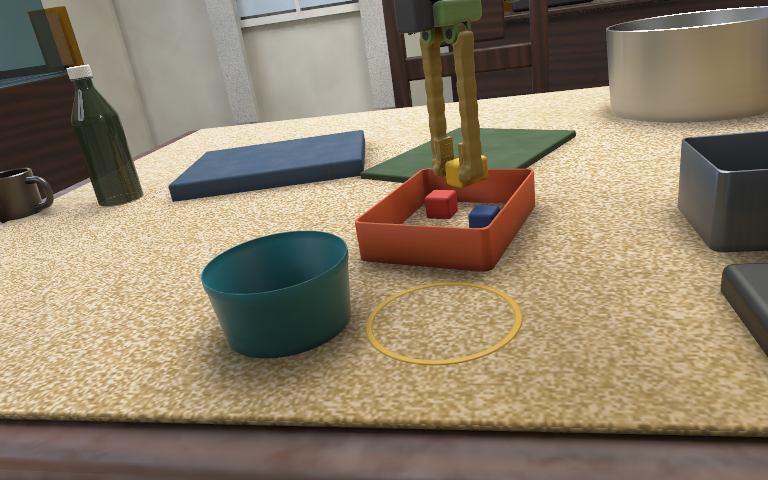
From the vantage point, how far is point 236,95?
428.3 cm

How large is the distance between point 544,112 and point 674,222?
59.3 centimetres

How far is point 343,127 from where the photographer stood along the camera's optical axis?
1247 mm

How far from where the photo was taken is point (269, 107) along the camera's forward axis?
443.0 centimetres

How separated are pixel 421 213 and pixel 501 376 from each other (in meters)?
0.33

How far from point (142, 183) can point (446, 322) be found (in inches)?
30.19

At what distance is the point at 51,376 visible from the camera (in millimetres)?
454

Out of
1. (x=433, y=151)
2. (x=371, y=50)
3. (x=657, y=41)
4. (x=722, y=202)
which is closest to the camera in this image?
(x=722, y=202)

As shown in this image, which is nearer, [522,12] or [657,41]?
[657,41]

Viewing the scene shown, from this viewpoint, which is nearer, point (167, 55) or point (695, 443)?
point (695, 443)

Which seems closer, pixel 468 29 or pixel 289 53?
pixel 468 29

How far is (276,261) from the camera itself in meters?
0.52

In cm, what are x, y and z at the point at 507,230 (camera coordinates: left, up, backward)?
(-12.0, 0.9, -55.5)

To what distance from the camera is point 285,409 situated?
375 mm

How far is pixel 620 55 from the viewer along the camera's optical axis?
36.99 inches

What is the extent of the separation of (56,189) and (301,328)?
7.878ft

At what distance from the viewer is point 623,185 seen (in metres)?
0.68

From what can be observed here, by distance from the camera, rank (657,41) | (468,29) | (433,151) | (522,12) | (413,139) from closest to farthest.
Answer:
(468,29)
(433,151)
(657,41)
(413,139)
(522,12)

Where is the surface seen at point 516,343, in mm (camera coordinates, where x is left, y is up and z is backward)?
(-95, -74, -408)

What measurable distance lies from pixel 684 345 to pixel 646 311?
4.7cm

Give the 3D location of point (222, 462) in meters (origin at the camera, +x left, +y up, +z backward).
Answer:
(0.099, -0.136, -0.349)

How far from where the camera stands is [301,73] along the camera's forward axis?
4.28 m

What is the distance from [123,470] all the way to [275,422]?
0.320 ft
